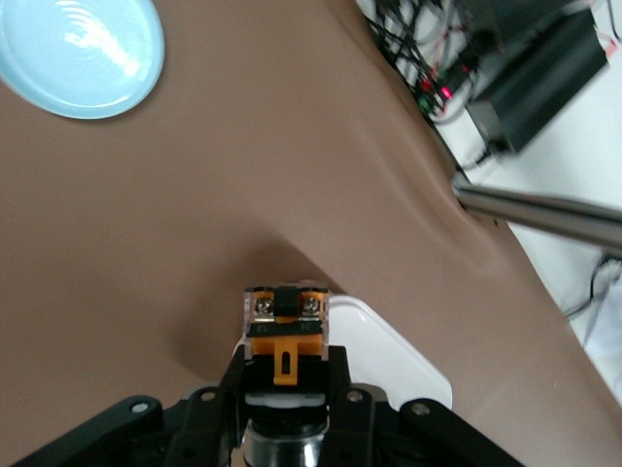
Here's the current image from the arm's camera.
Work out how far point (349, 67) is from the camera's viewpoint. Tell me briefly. 56.2 centimeters.
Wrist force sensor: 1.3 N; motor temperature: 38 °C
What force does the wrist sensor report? 1.3 N
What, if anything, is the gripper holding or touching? The gripper doesn't appear to be holding anything, though a white object with rounded corners lies partly hidden behind it.
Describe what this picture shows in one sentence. A black and orange robot gripper is seen above a brown surface with a light blue plate and a white object on it, while dark boxes and tangled wires sit beyond a metal bar or tube at the right.
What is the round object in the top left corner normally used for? Serving or holding food
